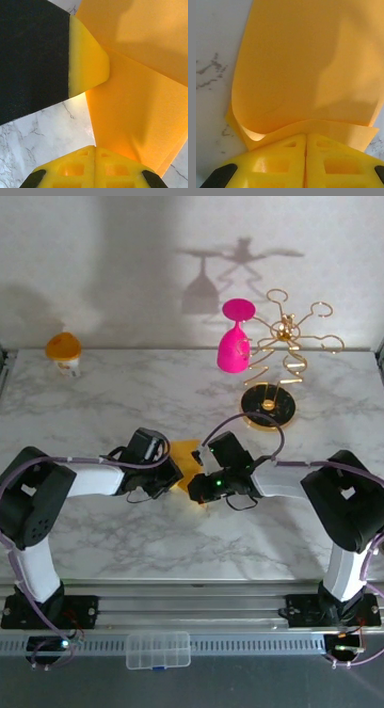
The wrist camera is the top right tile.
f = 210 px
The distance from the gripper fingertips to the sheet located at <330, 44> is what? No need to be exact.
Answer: 5 cm
